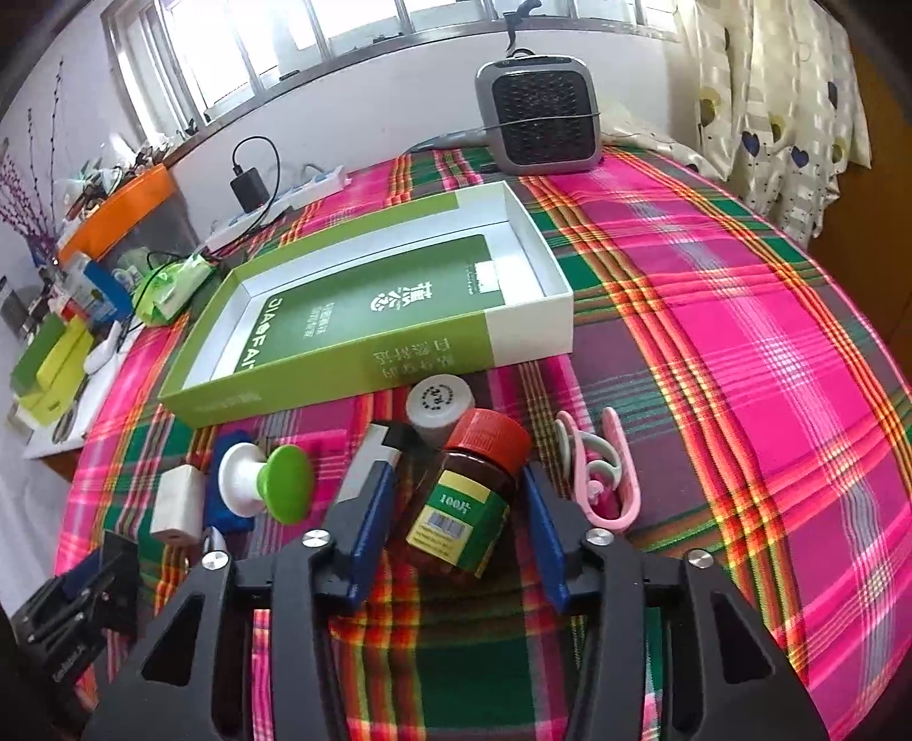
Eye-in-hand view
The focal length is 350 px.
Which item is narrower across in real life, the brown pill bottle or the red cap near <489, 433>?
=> red cap
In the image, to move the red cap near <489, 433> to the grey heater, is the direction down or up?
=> up
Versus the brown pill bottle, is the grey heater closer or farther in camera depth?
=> farther
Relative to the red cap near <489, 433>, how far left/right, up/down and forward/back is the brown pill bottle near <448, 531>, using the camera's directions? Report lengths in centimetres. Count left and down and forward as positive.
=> 1.3, 2.7, -1.4
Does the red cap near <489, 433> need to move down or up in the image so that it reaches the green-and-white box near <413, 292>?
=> up
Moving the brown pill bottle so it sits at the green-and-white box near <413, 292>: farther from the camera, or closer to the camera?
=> farther
